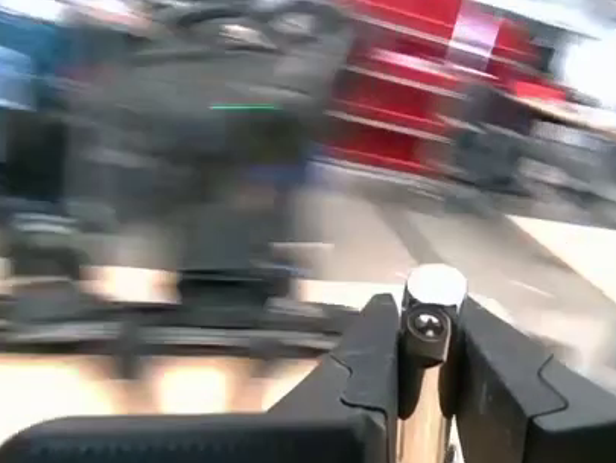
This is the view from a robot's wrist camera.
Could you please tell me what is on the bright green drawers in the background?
The drawer-like object is red, not green.
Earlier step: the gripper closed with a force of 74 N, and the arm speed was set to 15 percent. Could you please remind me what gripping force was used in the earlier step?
The gripper closed with a force of 74 N.
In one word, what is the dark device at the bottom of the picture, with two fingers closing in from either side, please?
Gripper
The point at pixel column 428, row 349 is how far from the camera?
3.2 inches.
Next: the surface at column 204, row 366 or the surface at column 452, row 399, which is closer to the camera?
The surface at column 452, row 399.
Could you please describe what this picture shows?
Dark gripper fingers hold a small object with a rounded metallic end, in front of a motion-blurred indoor workspace with a large red object in the background.
Distance from camera: which is greater, the surface at column 568, row 9 or the surface at column 552, row 373?
The surface at column 568, row 9.
